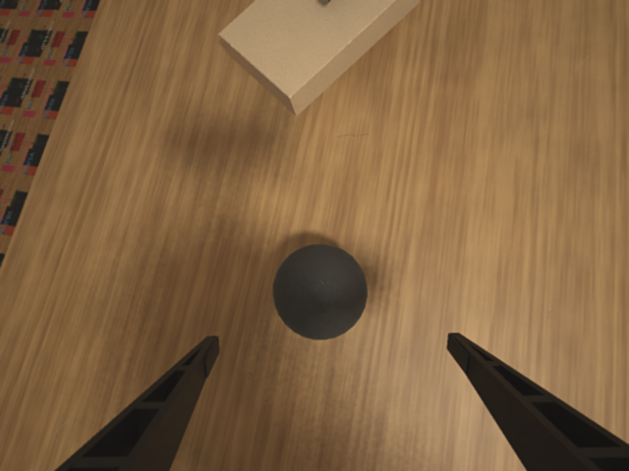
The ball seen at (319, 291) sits 19.5 centimeters from the camera.
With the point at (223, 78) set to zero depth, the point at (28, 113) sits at 100.3 centimeters.
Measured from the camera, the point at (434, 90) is 28.2 centimeters away.
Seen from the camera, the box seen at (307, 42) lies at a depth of 28.0 centimeters.
